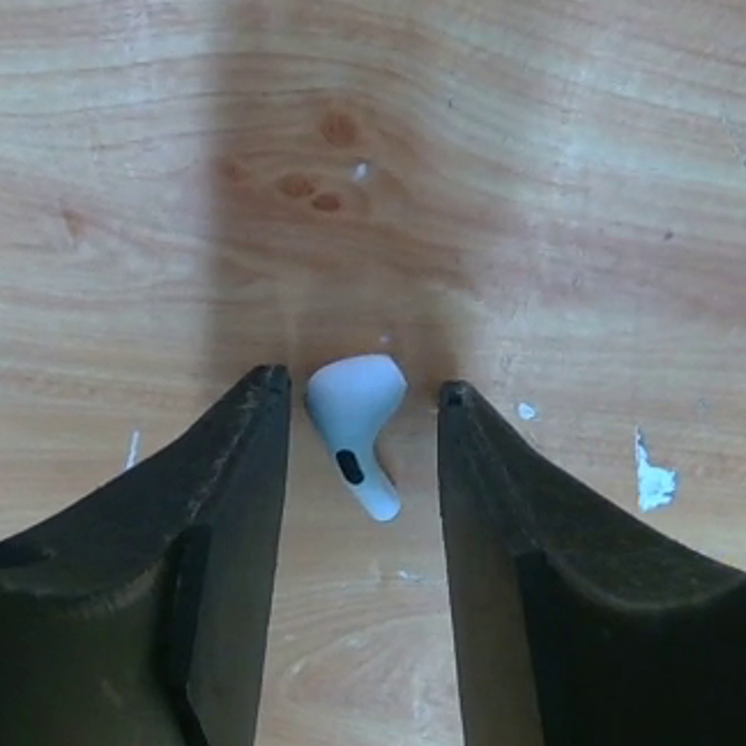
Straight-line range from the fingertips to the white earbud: 1 mm.
